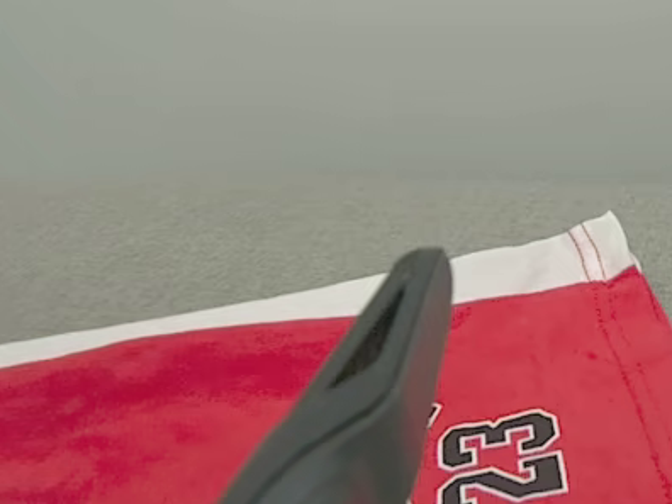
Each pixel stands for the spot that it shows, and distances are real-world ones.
spatial distance point (34, 268) to point (192, 414) ... 19cm
depth at point (29, 403) ... 27cm
point (464, 462) distance from point (620, 280) ... 8cm
depth of point (464, 462) ... 22cm
point (34, 268) camera distance ... 42cm
point (559, 487) range from camera ... 20cm
